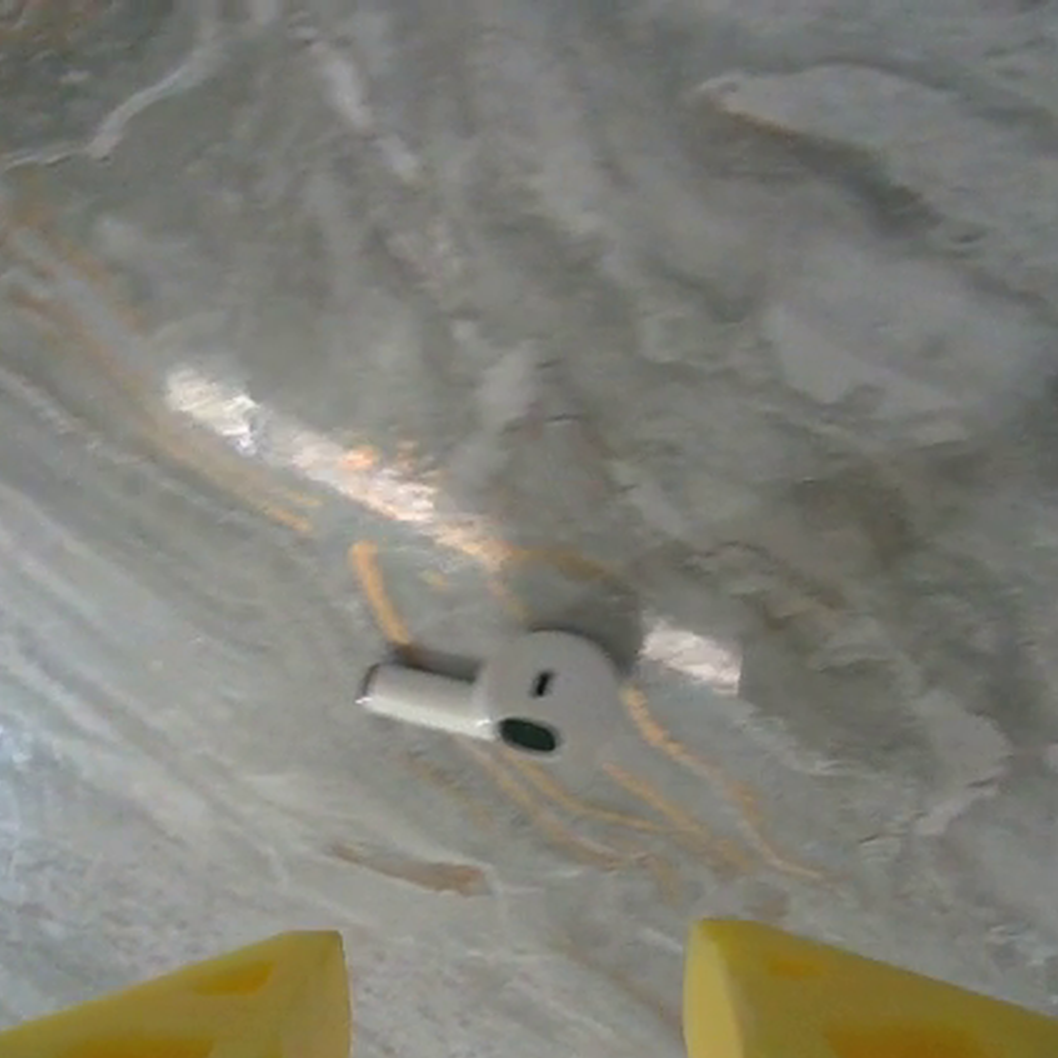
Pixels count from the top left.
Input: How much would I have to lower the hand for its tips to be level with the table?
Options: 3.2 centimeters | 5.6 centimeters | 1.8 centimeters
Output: 3.2 centimeters
